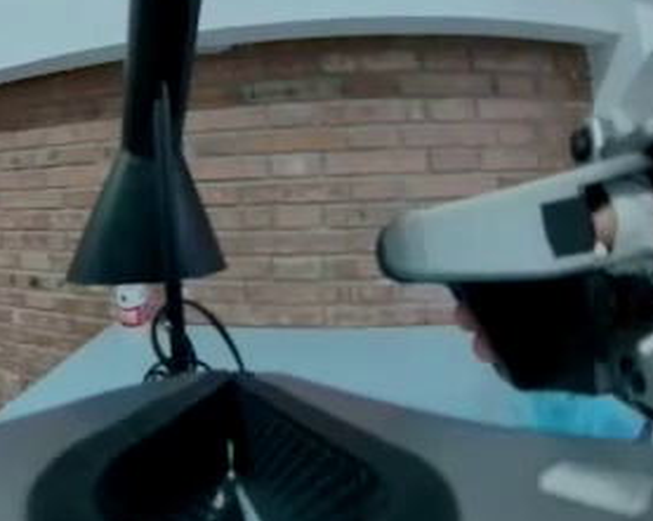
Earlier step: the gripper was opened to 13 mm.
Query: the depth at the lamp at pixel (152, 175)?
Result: It's 21 cm away.
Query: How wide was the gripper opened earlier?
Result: 13 mm
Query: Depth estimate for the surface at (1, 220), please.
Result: Its depth is about 74 cm.
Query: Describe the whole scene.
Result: A pale tabletop runs along a brick wall, with a black cone-shaded lamp on the left and a small red and white item behind it. On the right, fingers are visible by a pale grey and black device. A dark, ribbed hollow shape fills the lower foreground.
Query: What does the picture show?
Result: A black lamp with a cone-shaped shade stands in front of a brick wall, with a pale grey and black device held at the right.
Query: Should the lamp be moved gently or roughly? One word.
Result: Gently
